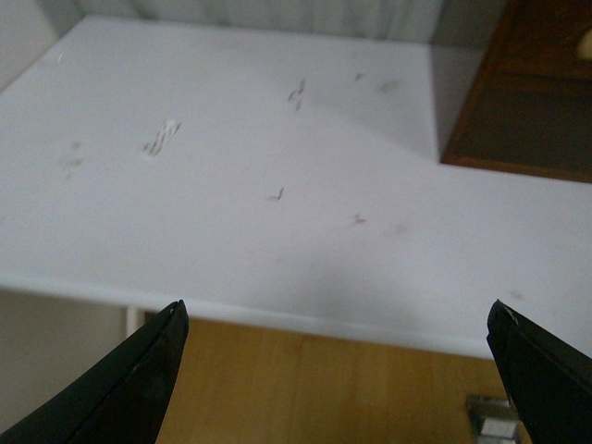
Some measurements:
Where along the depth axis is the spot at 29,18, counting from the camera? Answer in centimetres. 53 cm
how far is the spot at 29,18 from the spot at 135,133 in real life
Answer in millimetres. 269 mm
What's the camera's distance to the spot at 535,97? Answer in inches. 13 in
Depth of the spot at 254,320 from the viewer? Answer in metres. 0.31 m
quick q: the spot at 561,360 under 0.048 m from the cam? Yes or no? no
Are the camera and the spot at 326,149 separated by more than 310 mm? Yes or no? yes
